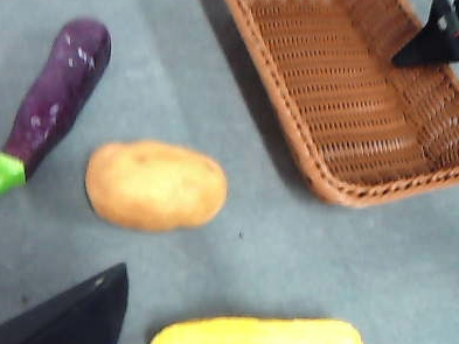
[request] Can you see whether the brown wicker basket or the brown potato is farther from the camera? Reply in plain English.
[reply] The brown wicker basket, it's more distant.
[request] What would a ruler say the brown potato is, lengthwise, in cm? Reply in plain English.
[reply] Maybe 9.2 centimeters.
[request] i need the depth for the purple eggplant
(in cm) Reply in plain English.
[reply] It's about 37.0 centimeters away.
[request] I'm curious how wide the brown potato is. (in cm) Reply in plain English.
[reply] Close to 6.1 centimeters.
